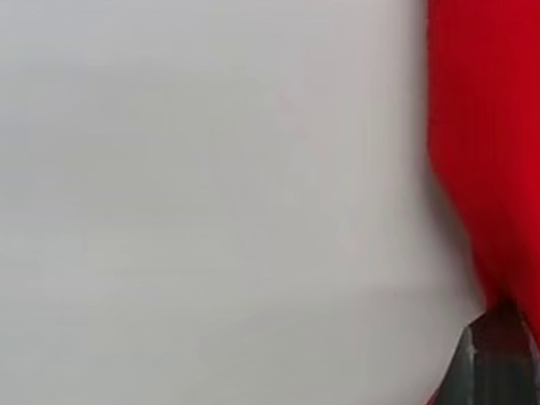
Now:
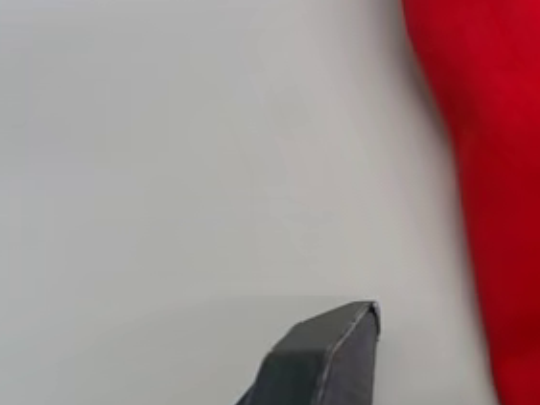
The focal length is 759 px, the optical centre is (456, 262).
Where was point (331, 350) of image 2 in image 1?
on the gripper
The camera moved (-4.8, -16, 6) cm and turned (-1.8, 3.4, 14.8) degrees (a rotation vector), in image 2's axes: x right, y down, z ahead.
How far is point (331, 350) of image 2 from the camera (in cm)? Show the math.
Match in image 1: it moves with the camera, so can't triangulate
Depth ≈ 7.5 cm
